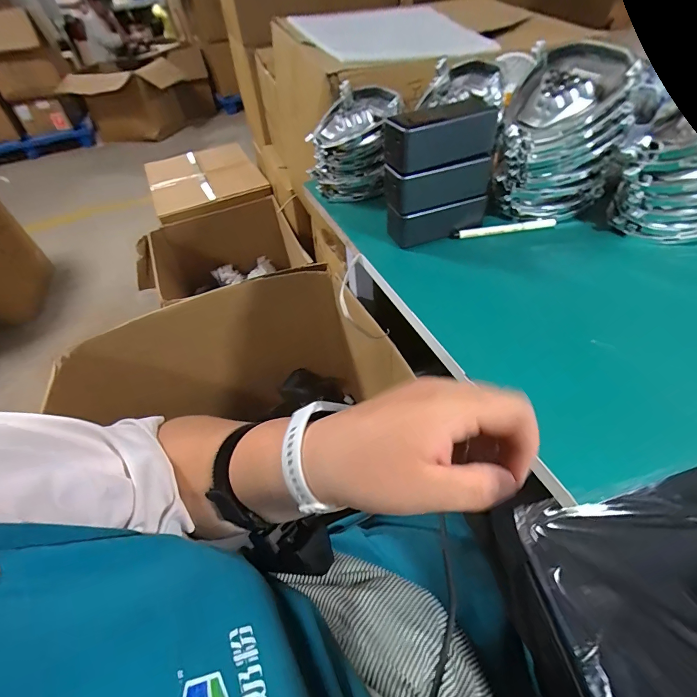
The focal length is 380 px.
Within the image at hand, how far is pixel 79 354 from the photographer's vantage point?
794 mm

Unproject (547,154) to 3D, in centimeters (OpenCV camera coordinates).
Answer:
(25.4, -24.7, 48.1)

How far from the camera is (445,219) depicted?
512 mm

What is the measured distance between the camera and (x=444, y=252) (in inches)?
20.64

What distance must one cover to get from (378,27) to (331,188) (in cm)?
55.8

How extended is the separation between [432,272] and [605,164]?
0.839 ft

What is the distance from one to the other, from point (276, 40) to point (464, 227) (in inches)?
26.79

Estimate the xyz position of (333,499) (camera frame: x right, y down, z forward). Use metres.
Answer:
(-0.008, 0.080, 0.200)

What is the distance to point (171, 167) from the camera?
1898mm

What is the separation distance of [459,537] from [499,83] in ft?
1.845

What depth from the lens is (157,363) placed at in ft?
2.919

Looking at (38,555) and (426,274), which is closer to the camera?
(38,555)

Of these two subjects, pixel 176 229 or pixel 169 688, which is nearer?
pixel 169 688

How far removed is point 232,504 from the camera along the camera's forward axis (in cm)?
26.2

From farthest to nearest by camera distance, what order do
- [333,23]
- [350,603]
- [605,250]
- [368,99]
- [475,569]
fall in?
1. [333,23]
2. [368,99]
3. [605,250]
4. [475,569]
5. [350,603]

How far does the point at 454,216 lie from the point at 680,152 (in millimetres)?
246

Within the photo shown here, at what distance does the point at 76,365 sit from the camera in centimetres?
80.0

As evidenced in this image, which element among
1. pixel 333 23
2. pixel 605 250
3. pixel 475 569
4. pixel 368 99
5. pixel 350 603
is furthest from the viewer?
pixel 333 23

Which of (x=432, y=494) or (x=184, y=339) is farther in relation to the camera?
(x=184, y=339)

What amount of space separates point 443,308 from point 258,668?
45.8 cm

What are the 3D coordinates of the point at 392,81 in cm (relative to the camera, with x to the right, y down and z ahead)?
(7.7, -46.7, 65.9)

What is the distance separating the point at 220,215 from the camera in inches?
59.00

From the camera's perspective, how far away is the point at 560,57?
0.481 m
